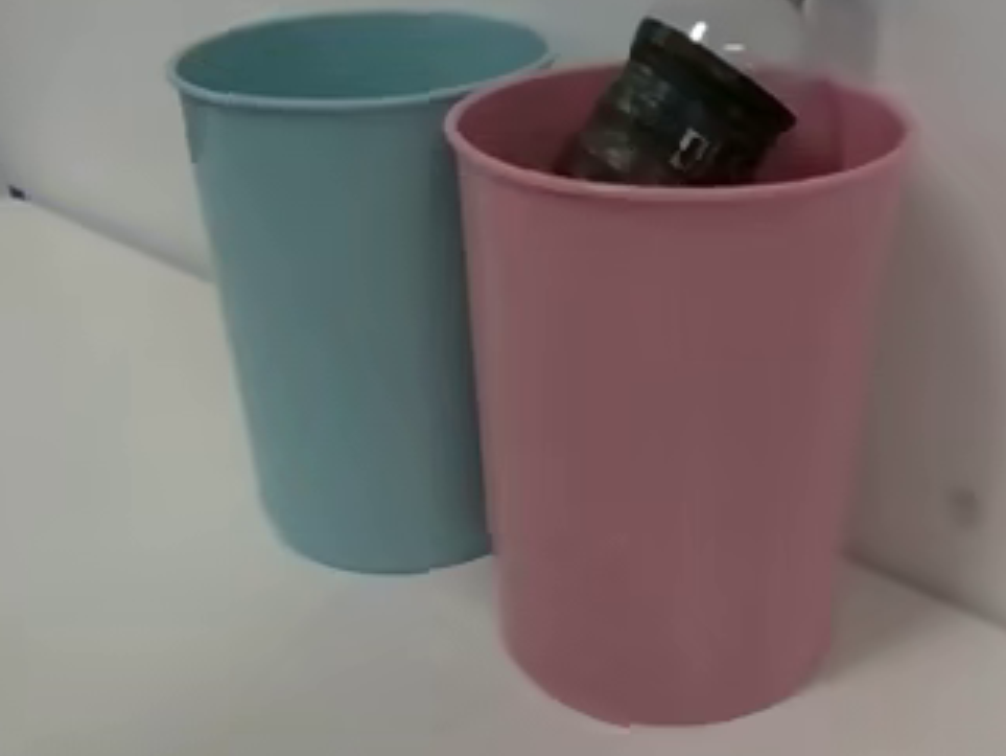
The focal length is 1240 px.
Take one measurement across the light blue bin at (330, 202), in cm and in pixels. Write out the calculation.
True size ≈ 26.5 cm
Edge pixels: (358, 14), (358, 569)
Apparent size = 569 − 14 = 555 px
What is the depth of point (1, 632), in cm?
55.7
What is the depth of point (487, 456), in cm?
49.5
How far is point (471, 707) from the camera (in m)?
0.51
